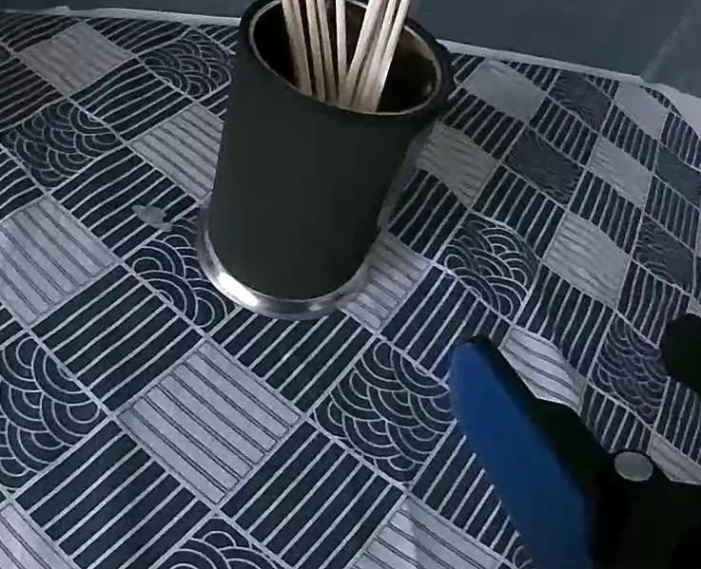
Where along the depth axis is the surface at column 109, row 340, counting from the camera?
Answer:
32.2 centimetres
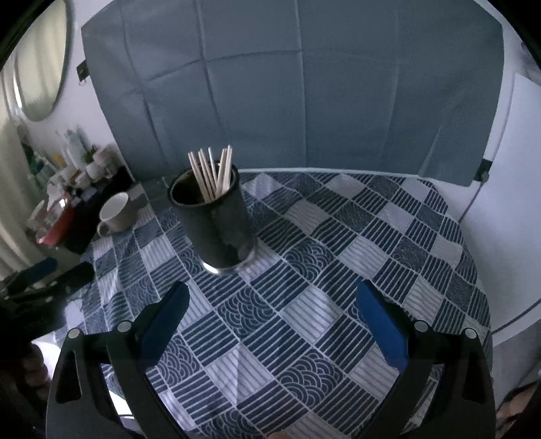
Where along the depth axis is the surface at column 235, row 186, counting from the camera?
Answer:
27.0 centimetres
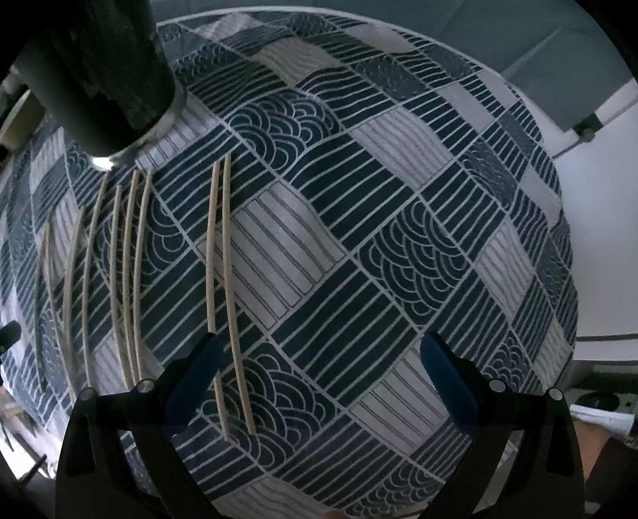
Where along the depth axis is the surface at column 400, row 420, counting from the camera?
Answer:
14.6 centimetres
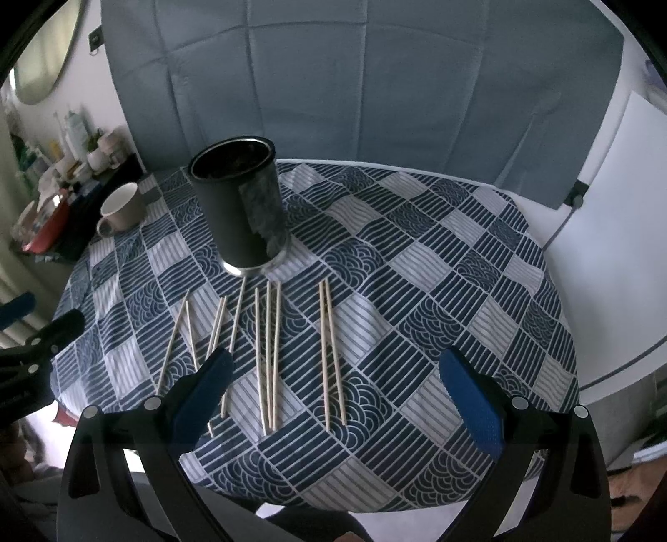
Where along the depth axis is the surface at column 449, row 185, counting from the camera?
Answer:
49.7 centimetres
